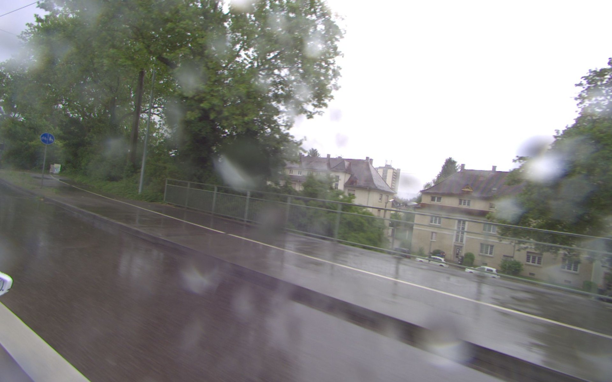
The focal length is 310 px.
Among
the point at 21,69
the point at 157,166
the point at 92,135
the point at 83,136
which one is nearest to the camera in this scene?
the point at 157,166

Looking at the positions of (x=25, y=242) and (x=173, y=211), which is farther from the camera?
(x=25, y=242)

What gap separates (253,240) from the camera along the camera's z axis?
8813mm

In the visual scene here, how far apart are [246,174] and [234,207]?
1928 mm

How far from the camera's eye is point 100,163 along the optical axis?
81.4 ft

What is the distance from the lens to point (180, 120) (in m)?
13.8

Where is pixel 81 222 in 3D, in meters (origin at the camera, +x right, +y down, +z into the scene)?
(-6.68, 0.66, 9.30)

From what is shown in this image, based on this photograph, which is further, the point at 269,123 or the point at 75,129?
the point at 75,129

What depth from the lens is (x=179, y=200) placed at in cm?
1699

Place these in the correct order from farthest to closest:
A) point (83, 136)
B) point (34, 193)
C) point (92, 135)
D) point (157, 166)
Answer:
point (83, 136) > point (92, 135) > point (157, 166) > point (34, 193)

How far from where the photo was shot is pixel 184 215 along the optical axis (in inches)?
599

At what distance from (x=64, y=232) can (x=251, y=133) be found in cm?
913

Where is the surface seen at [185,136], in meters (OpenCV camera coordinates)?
(-6.10, -3.03, 15.69)

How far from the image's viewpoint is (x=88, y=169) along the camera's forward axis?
28.1 m

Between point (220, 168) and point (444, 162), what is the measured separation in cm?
7230

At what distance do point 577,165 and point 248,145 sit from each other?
21.1 m

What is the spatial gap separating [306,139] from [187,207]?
6896mm

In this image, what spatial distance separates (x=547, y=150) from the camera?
2628 centimetres

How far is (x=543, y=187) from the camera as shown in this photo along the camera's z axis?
2211 cm

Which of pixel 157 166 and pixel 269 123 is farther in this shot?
pixel 157 166

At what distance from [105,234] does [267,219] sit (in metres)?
7.23

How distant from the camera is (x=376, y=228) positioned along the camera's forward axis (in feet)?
50.1

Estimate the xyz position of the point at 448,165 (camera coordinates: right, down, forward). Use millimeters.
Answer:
(33995, -7825, 75682)
